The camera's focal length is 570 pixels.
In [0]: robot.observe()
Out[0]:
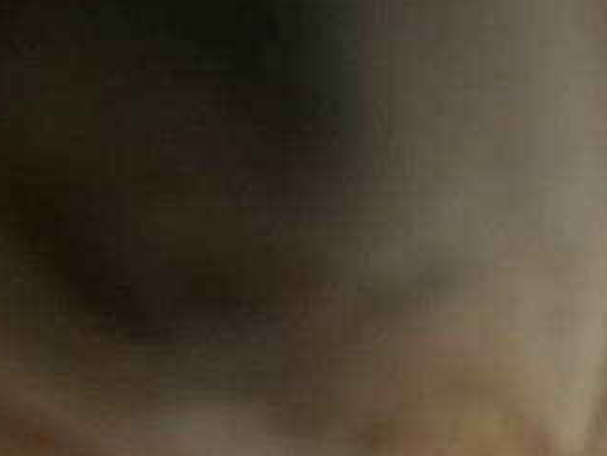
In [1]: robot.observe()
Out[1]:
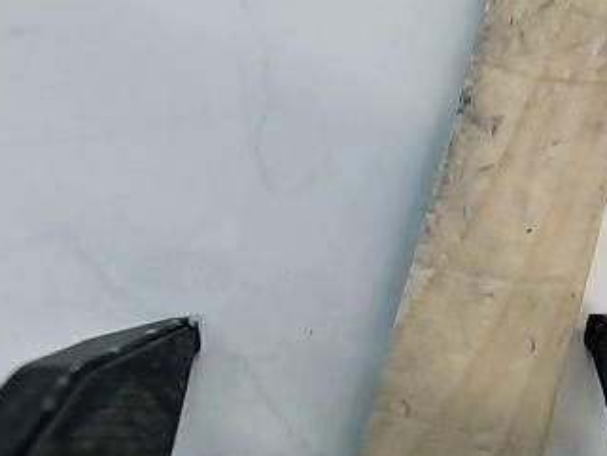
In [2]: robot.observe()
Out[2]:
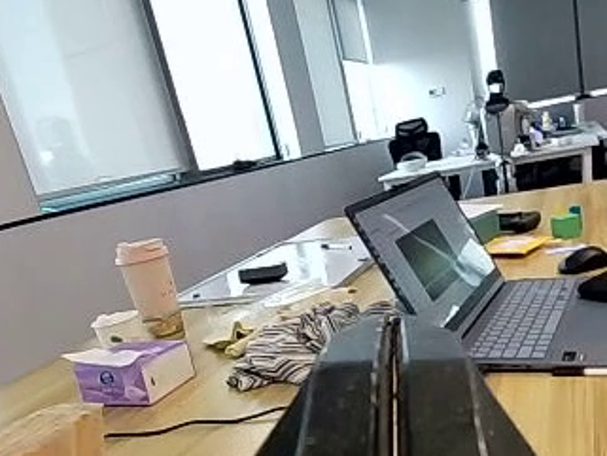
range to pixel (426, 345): 0.080 m
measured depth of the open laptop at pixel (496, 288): 0.989 m
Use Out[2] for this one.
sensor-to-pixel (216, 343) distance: 1.025 m
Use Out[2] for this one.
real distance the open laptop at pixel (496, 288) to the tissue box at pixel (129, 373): 0.617 m
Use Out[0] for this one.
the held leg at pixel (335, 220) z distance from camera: 0.053 m
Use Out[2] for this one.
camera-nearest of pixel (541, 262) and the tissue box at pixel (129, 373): the tissue box at pixel (129, 373)
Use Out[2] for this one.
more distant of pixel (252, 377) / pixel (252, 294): pixel (252, 294)
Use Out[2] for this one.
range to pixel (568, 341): 0.680 m
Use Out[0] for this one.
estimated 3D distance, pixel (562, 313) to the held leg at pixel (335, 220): 0.024 m
